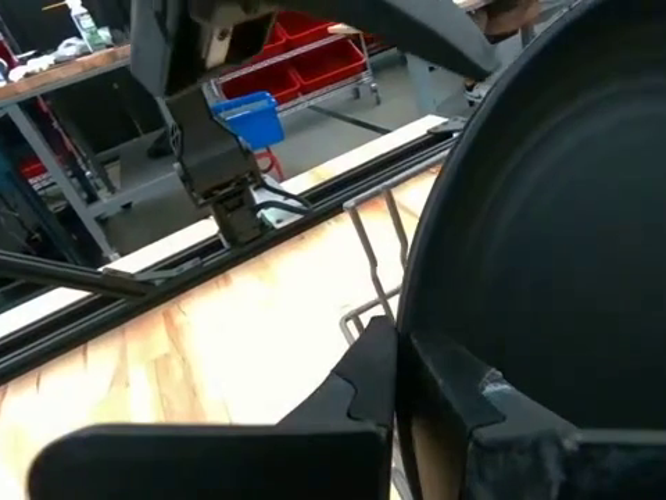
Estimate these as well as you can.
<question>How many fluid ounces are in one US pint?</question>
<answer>16 fluid ounces</answer>
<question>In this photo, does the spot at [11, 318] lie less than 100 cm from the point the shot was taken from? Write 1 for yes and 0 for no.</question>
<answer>1</answer>
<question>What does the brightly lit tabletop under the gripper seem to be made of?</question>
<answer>The tabletop seems to be made of wood.</answer>
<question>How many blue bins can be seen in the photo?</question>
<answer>There is one blue bin.</answer>
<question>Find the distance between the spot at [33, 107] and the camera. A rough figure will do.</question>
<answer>216 cm from the camera.</answer>
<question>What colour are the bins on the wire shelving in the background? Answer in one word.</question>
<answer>Red</answer>
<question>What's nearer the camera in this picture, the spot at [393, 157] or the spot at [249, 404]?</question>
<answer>The spot at [249, 404] is closer to the camera.</answer>
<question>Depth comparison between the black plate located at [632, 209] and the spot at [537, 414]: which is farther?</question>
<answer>The black plate located at [632, 209] is farther.</answer>
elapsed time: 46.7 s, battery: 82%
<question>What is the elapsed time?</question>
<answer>The elapsed time is 46.7 s.</answer>
